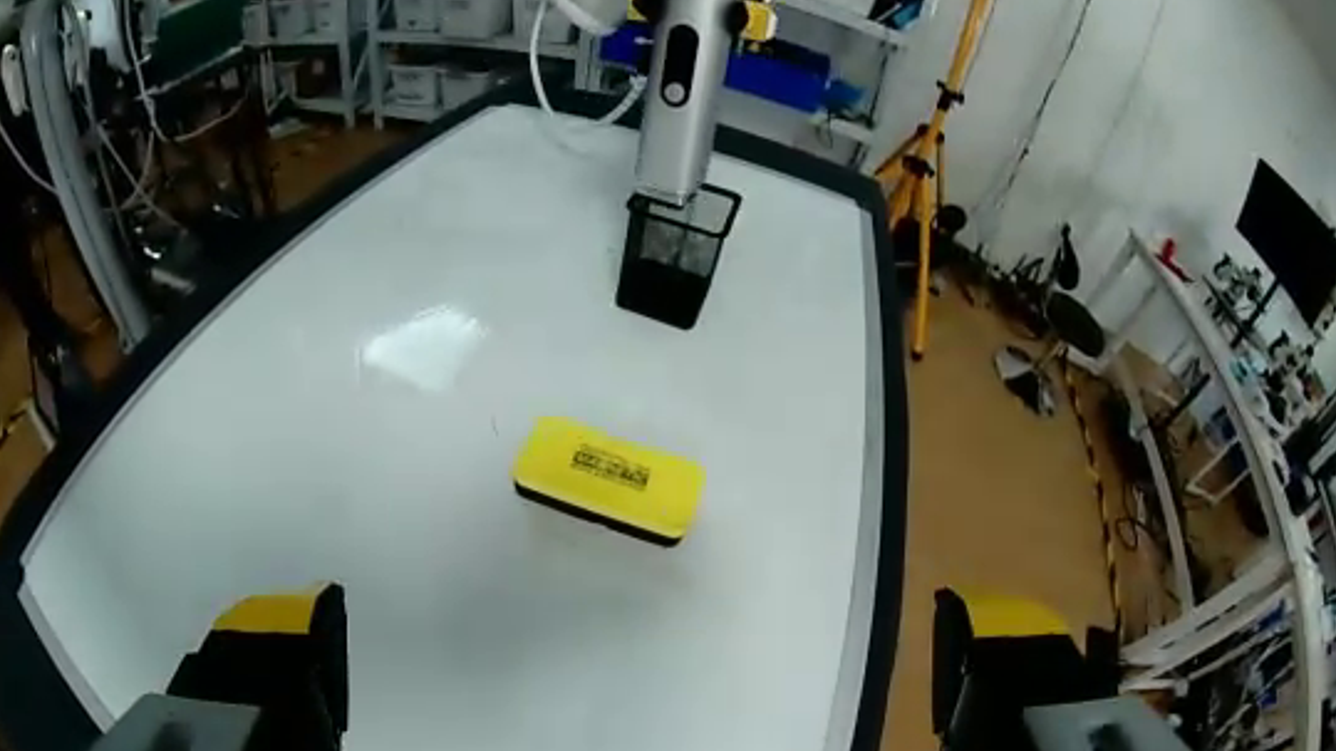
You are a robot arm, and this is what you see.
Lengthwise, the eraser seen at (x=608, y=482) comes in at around 11.0 centimetres.
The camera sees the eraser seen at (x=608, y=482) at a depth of 29.9 centimetres.
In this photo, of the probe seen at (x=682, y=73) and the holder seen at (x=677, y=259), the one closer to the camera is the probe.
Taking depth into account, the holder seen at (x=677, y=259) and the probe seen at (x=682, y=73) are 14.3 centimetres apart.
